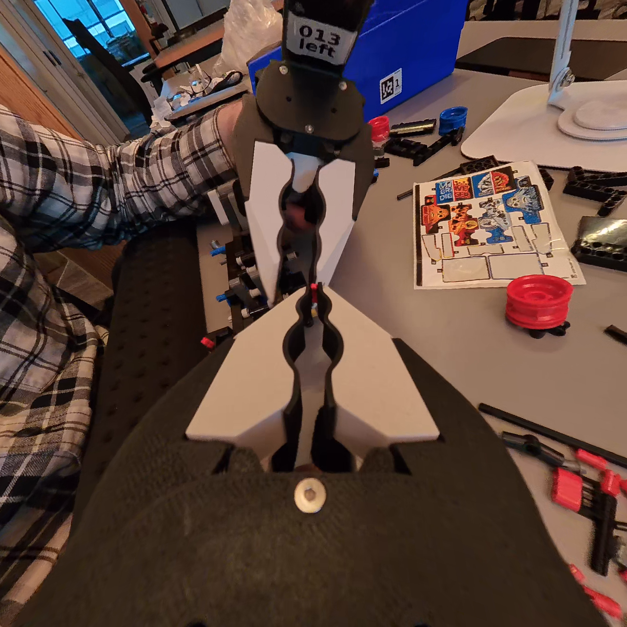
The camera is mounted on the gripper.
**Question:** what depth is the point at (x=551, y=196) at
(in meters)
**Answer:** 0.229 m

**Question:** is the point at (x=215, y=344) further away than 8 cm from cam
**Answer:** yep

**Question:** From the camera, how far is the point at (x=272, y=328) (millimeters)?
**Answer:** 99 mm

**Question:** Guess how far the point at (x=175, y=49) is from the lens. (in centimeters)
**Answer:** 141.9 cm

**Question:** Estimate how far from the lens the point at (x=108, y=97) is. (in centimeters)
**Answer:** 462.6 cm

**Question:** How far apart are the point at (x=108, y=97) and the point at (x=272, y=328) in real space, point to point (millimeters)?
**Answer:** 6913 mm

